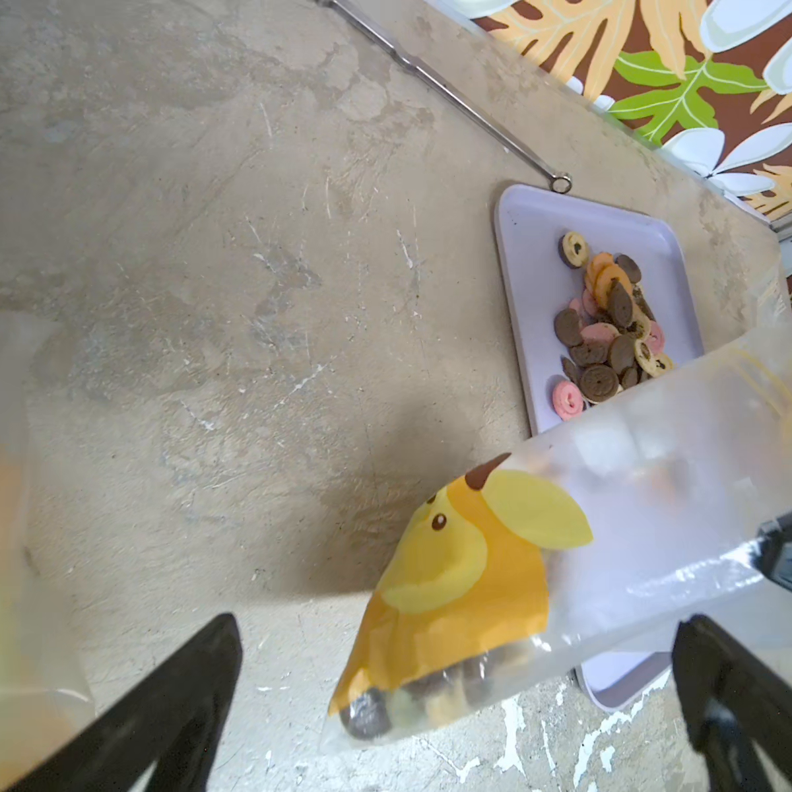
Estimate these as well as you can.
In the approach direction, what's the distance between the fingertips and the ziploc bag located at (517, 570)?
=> 0.056 meters more.
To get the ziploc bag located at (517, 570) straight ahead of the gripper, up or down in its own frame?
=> It's down in the gripper's frame.
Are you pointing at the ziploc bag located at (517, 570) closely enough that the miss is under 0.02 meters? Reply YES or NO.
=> NO
